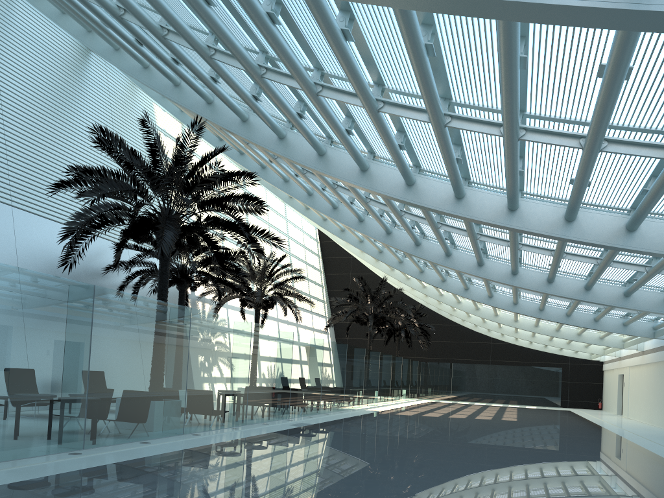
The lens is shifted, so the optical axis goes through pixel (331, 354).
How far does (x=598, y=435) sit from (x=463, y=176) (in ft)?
36.5

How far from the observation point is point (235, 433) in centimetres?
1268

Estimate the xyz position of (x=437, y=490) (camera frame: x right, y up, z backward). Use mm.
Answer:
(1389, -1797, -7451)

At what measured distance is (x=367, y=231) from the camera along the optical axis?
17025 mm

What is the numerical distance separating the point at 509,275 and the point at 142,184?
32.1 ft

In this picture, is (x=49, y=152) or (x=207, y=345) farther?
(x=49, y=152)

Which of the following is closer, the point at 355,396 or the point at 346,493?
the point at 346,493

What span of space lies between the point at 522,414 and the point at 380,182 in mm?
19805

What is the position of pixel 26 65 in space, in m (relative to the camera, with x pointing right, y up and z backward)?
(-9.46, 8.95, -17.54)

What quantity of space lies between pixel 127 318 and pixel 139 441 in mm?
2255

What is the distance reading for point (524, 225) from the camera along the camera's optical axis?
9.79 m

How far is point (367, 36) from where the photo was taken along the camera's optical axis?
6.48 meters

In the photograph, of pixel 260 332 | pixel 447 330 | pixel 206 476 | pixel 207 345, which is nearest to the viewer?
pixel 206 476

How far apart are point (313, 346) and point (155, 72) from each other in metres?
9.37

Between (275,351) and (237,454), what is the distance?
6.51m

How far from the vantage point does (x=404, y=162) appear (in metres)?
9.47

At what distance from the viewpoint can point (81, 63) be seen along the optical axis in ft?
65.9

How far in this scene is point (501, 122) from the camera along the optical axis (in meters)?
7.08

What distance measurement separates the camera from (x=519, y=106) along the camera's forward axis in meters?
6.28

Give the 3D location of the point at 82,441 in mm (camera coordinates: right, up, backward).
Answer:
(-3965, -1384, -8990)

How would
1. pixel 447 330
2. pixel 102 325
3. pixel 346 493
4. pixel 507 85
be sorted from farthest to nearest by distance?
pixel 447 330 → pixel 102 325 → pixel 346 493 → pixel 507 85

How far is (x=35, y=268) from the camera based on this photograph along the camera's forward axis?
1637 centimetres
